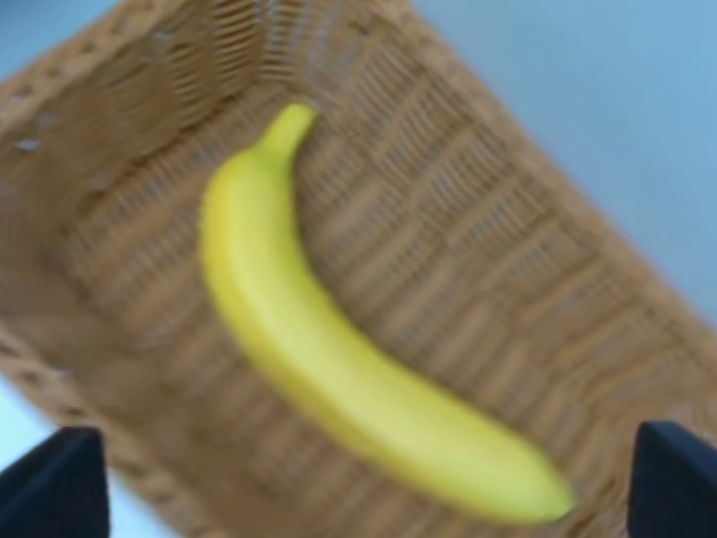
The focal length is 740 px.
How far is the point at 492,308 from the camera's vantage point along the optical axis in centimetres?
32.6

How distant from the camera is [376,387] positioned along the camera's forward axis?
0.265 metres

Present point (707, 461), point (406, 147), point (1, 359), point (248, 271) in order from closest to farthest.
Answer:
point (707, 461) → point (1, 359) → point (248, 271) → point (406, 147)

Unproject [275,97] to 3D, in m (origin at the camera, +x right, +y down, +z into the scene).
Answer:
(-0.036, -0.074, 0.320)

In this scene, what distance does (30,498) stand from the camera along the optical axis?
0.092 m

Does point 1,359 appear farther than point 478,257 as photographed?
No

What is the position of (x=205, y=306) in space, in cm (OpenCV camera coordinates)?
(-6.0, 1.5, 29.0)

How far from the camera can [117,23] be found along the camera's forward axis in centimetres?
24.3

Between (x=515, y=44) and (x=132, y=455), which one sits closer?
(x=132, y=455)

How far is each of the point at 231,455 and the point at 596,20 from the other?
0.200 meters

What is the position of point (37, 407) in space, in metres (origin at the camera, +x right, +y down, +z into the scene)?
(-0.092, 0.040, 0.212)

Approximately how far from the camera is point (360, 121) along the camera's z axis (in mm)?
309

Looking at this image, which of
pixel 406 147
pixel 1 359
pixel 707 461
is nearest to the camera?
pixel 707 461

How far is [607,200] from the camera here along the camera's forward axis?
0.949 ft

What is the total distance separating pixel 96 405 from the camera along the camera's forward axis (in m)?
0.219

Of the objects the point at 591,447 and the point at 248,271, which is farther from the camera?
the point at 591,447

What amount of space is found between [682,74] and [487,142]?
70 mm

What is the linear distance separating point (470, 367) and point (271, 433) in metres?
0.090

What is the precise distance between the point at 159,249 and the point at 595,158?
0.170 metres

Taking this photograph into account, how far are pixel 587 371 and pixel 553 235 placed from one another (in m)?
0.069

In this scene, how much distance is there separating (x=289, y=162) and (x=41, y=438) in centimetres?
14.1

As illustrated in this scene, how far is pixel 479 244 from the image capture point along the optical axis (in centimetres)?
31.2

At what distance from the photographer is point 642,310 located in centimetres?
29.1
